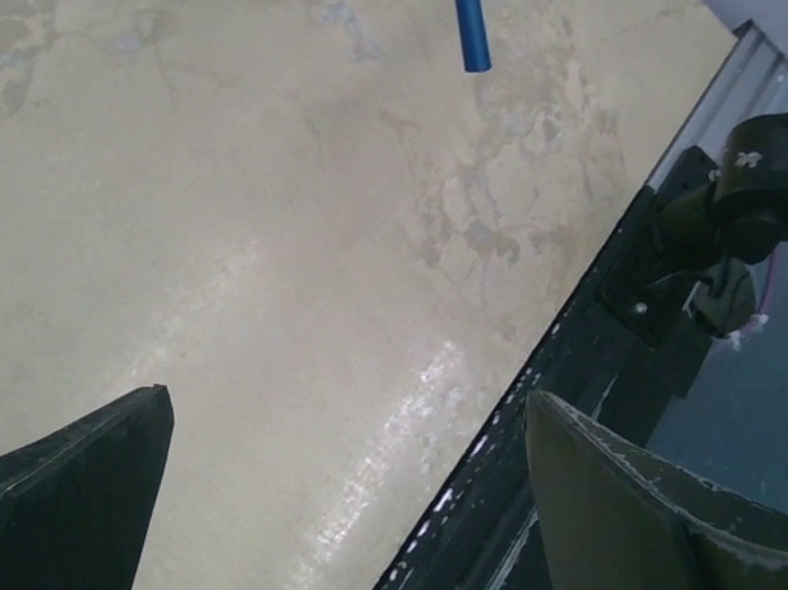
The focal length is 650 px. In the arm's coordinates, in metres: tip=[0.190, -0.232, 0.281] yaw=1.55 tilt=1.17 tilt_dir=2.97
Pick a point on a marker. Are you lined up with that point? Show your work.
Marker: pixel (474, 40)
Going straight down, the gripper lands at: (210, 463)
Gap right in the image ≈ 0.076 m
Gap up in the image ≈ 0.172 m
Image right, in the arm's axes = (cos(yaw), sin(yaw)) = (cos(1.55), sin(1.55)) = (0.021, 1.000)
Image up, in the arm's axes = (-sin(yaw), cos(yaw)) = (-1.000, 0.021)
Move = gap right · image right + gap up · image up = 0.076 · (0.021, 1.000) + 0.172 · (-1.000, 0.021) = (-0.170, 0.080) m
Target = tip + move = (0.190, -0.232) + (-0.170, 0.080) = (0.020, -0.152) m
Distance to move = √((-0.170)² + 0.080²) = 0.188 m
Lined up (within 0.02 m)? 0.188 ≥ 0.02, so no
